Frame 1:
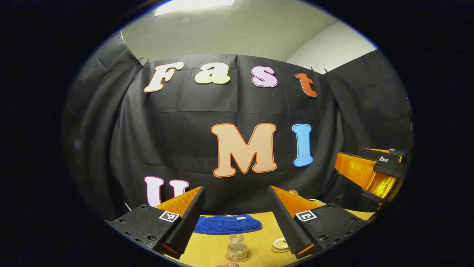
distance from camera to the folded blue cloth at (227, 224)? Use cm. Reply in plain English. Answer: Judging by eye, the folded blue cloth at (227, 224) is 40.8 centimeters from the camera.
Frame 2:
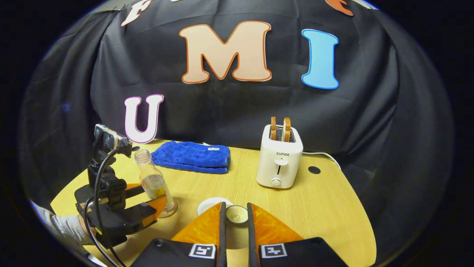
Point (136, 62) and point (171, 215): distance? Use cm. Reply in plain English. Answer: Taking depth into account, point (136, 62) and point (171, 215) are 80.1 centimeters apart.
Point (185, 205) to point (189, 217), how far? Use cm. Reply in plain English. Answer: Measured point to point, point (185, 205) and point (189, 217) are 4.7 centimeters apart.
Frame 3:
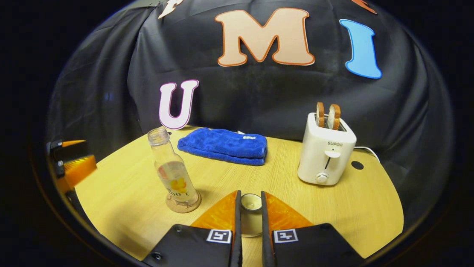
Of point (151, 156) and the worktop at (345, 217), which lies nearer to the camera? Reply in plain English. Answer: Comparing point (151, 156) with the worktop at (345, 217), the nearer to the camera is the worktop at (345, 217).
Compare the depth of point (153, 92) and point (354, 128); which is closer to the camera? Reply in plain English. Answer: Point (153, 92) and point (354, 128) differ in depth, and the closer of them is point (354, 128).
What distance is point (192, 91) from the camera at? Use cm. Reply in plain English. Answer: The distance from the camera to point (192, 91) comes out to 61.6 centimeters.
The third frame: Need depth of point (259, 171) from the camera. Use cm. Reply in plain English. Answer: The picture puts point (259, 171) at a depth of 37.3 centimeters.
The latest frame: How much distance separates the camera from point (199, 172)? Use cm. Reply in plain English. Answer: The z-distance from the camera to point (199, 172) is 37.3 centimeters.
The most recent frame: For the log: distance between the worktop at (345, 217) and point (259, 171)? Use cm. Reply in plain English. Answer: Measured in 3D, the distance from the worktop at (345, 217) to point (259, 171) is 27.6 centimeters.
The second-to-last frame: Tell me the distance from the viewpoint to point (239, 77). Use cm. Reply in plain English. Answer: From the lens, point (239, 77) is about 54.8 centimeters away.
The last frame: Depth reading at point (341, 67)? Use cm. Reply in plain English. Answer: Relative to the camera, point (341, 67) sits at a depth of 31.7 centimeters.
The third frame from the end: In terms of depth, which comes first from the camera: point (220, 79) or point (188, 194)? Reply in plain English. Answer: Looking at point (220, 79) and point (188, 194), what sits nearer the lens is point (188, 194).
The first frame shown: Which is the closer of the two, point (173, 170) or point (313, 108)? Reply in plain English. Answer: Between point (173, 170) and point (313, 108), the lens is nearest to point (173, 170).
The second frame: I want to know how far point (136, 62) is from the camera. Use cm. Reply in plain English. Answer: The distance from the camera to point (136, 62) comes out to 54.5 centimeters.
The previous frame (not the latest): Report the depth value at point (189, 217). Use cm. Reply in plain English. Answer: The distance between the lens and point (189, 217) is 29.9 centimeters.
